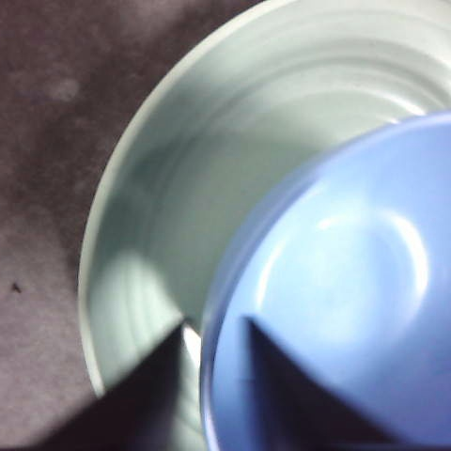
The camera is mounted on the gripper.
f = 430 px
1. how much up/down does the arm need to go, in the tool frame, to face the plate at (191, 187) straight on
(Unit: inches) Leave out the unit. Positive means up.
1.2
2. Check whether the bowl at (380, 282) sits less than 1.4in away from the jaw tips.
no
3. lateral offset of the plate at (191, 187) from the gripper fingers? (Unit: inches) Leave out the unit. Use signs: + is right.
-0.4
